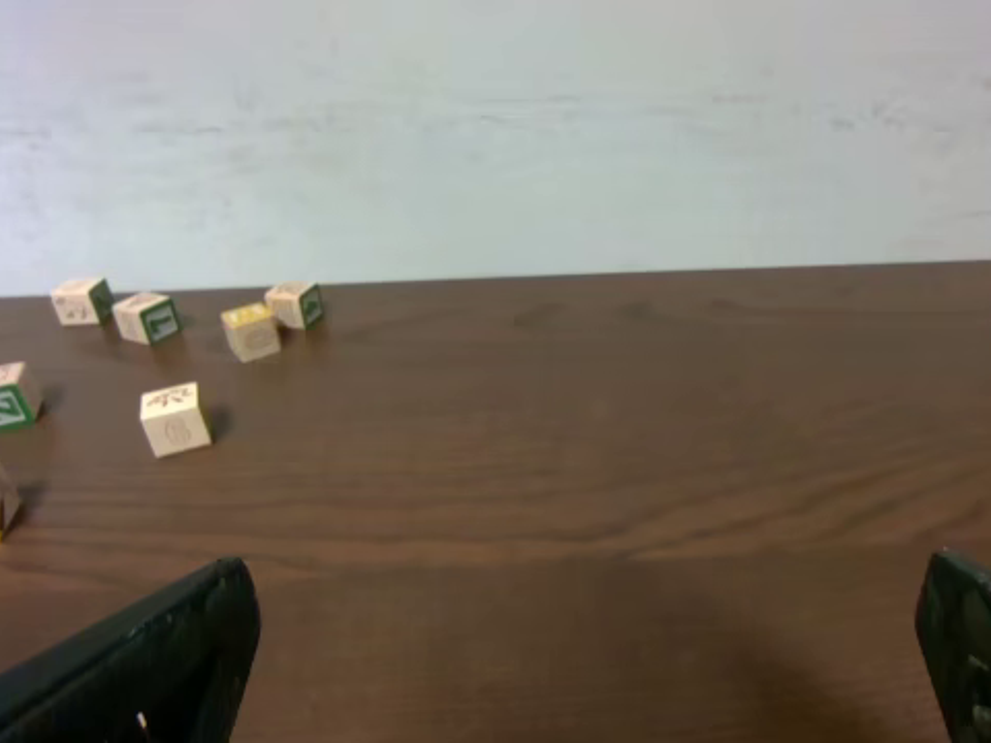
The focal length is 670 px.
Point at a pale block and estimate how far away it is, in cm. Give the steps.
Position in the image: (170, 405)
Endpoints: (165, 388), (181, 450)
Span in pixels = √((181 - 165)² + (450 - 388)²) = 64 px
True span ≈ 3.8 cm
Depth = focal length × true span / span in pixels = 670 × 3.8 / 64 = 39.8 cm
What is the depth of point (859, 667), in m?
0.27
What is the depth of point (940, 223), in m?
0.63
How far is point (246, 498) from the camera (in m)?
0.36
